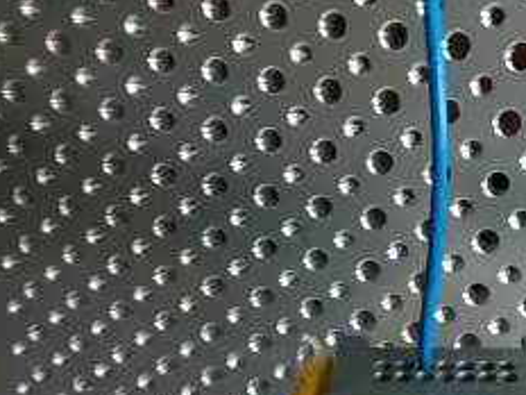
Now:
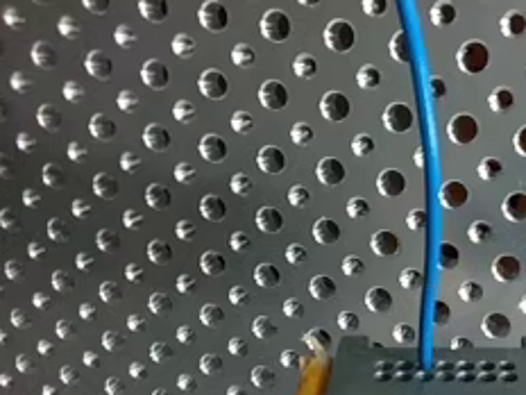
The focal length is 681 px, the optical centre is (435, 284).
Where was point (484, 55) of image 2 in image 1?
out of view
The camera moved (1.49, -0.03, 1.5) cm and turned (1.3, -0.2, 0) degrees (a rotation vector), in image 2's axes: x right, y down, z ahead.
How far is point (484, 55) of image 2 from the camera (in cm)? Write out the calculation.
In image 1: out of view, so can't triangulate
Depth by eye ~ 19.7 cm
